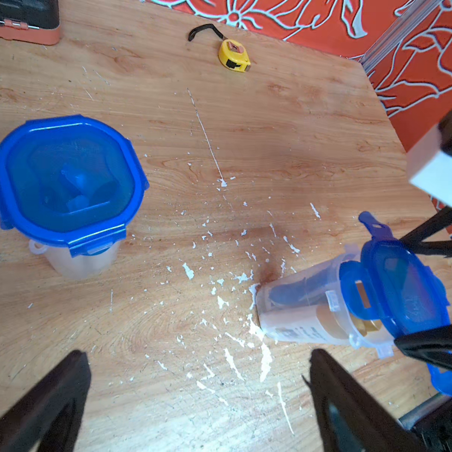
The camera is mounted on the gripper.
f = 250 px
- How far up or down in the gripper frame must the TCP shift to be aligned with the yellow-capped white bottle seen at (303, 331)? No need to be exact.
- Down by 12 centimetres
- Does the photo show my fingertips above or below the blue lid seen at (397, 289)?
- Below
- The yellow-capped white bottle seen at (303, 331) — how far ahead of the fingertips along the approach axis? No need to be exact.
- About 12 centimetres
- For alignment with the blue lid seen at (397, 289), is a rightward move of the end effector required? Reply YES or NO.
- YES
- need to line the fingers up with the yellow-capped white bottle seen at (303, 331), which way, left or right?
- Right
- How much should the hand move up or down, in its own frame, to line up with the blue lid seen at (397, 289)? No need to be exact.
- Down by 4 centimetres
